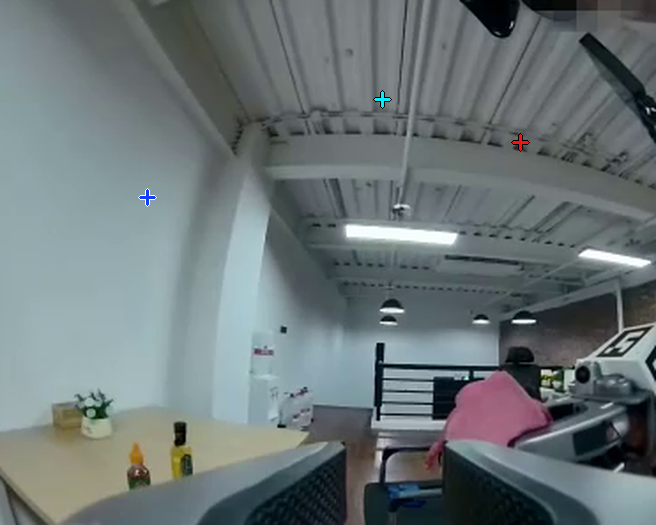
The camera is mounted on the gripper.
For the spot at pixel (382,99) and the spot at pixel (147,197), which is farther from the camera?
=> spot at pixel (382,99)
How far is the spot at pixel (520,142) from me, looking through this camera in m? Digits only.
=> 1.81
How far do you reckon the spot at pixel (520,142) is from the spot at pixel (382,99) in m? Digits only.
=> 1.18
